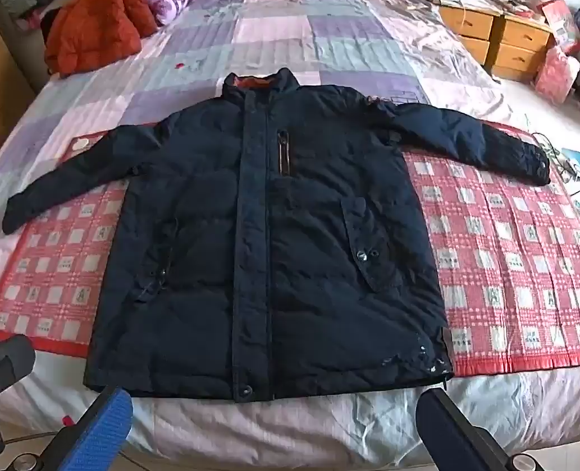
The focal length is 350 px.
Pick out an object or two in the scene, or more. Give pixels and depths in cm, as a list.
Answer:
- red checked mat [511, 269]: 57.9 cm
- large dark navy padded jacket [264, 259]: 57.6 cm
- orange jacket [96, 23]: 122.5 cm

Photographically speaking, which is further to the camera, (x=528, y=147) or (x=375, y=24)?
(x=375, y=24)

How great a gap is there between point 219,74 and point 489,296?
1.018 metres

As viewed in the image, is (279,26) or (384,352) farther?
(279,26)

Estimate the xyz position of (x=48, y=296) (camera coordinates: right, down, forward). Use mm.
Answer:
(-532, 116, 617)

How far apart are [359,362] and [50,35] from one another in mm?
1982

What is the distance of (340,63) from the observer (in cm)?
104.3

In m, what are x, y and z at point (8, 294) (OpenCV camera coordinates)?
(-0.688, 0.115, 0.629)

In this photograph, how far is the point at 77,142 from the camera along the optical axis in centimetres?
95.8

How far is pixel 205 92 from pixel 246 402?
0.914 metres

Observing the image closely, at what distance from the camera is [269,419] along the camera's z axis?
1.444 ft

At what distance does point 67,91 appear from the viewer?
4.014ft

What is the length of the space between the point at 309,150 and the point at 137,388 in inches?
22.45

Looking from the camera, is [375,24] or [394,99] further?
[375,24]

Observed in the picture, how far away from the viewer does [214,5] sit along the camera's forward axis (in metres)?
1.551

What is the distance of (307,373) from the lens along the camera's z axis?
0.455 metres

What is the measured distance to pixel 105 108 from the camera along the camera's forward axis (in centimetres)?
105.3

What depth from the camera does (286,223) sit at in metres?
0.618
